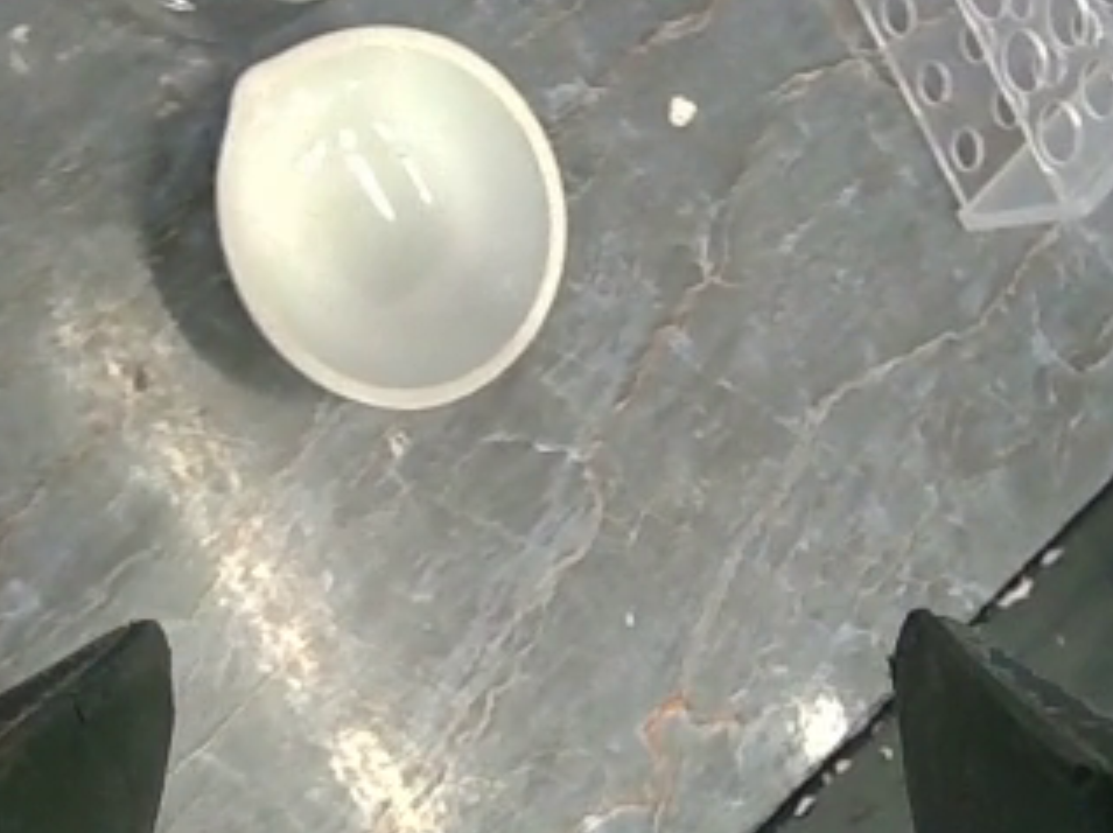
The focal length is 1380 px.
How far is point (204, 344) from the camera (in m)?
0.242
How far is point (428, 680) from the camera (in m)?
0.269
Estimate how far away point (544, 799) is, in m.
0.285
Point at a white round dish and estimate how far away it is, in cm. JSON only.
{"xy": [393, 208], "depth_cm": 24.6}
